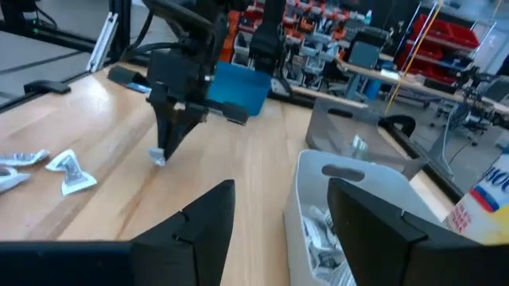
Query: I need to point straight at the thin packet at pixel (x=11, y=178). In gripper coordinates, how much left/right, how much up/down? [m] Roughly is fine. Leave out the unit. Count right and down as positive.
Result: [-0.26, 0.07]
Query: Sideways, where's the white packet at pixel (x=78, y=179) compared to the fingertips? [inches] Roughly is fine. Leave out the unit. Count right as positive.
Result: -8
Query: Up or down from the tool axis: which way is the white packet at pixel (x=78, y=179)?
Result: down
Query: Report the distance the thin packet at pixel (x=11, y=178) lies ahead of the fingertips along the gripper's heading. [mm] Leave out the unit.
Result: 130
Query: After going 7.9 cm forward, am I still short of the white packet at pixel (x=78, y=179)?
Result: yes
